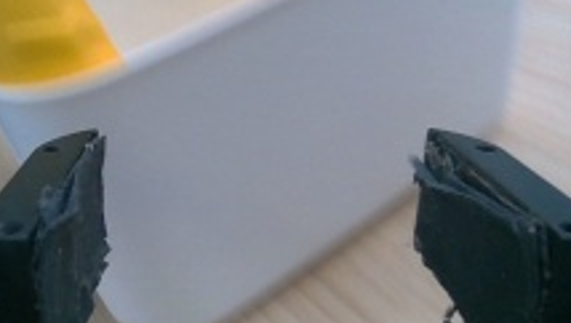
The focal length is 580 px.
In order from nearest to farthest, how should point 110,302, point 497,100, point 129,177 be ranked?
point 129,177
point 110,302
point 497,100

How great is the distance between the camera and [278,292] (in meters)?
0.28

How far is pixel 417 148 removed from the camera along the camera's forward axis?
29.1cm

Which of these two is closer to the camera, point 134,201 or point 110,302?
point 134,201

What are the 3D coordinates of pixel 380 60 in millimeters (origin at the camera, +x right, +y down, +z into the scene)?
(38, -41, 242)

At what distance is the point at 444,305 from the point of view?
263mm

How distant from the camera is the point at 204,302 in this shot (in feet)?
0.81

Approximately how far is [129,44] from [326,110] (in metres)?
0.17

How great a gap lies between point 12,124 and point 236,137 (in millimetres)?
78

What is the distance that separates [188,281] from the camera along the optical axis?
236mm

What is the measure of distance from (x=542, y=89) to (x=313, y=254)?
0.616 ft

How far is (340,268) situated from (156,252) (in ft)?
0.33

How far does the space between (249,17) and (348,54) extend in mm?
52

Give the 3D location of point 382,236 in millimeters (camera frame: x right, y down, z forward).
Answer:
(47, 37, 296)

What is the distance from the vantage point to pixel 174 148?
197mm

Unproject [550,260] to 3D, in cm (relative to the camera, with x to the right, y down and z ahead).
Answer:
(3.2, 1.2, 7.6)

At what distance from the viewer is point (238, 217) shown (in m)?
0.23

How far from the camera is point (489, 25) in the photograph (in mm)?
281

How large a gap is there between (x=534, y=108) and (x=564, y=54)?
0.06 meters

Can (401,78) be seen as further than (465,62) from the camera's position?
No

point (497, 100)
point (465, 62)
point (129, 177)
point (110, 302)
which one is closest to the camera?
point (129, 177)

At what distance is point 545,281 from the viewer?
0.08 meters

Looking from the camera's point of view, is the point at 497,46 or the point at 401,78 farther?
the point at 497,46
